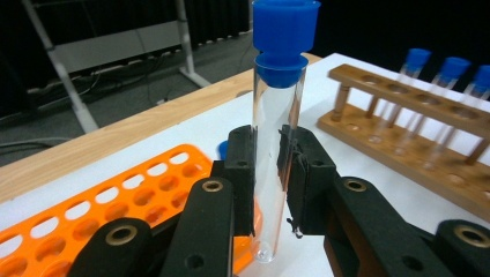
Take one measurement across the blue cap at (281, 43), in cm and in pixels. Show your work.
Real size ≈ 1.2 cm
Edge pixels: (254, 43), (312, 43)
Size in the image = 312 - 254 = 58 px
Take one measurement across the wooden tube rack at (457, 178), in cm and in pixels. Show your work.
Real size ≈ 8.8 cm
Edge pixels: (396, 170), (437, 96)
Size in the image = √((437 - 396)² + (170 - 96)²) = 85 px
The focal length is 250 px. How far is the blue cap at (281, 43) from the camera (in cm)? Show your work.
Depth = focal length · real size / size in the image = 250 · 1.2 / 58 = 5.2 cm
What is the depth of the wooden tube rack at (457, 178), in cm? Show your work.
Depth = focal length · real size / size in the image = 250 · 8.8 / 85 = 25.9 cm
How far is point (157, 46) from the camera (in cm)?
164.1
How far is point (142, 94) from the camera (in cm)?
167.8
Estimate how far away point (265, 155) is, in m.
0.073
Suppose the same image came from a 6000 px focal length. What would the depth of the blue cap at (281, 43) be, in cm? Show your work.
Depth = focal length · real size / size in the image = 6000 · 1.2 / 58 = 124.1 cm
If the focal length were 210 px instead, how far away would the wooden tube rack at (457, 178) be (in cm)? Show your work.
Depth = focal length · real size / size in the image = 210 · 8.8 / 85 = 21.7 cm
